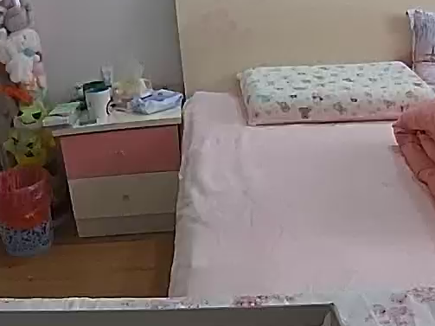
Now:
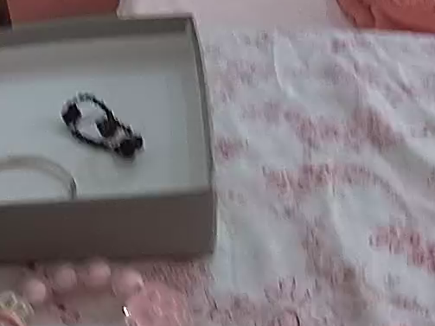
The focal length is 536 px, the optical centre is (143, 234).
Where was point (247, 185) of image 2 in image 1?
out of view
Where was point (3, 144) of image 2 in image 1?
out of view
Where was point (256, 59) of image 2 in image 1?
out of view
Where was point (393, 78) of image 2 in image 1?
out of view
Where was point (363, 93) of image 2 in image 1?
out of view
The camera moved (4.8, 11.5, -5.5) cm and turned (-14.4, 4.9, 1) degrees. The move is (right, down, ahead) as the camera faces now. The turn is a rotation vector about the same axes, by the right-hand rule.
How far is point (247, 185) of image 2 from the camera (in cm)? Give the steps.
Same point in image 1: out of view, so can't triangulate
Estimated depth ≈ 25.4 cm
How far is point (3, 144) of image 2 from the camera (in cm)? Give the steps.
Same point in image 1: out of view, so can't triangulate
Estimated depth ≈ 29.9 cm
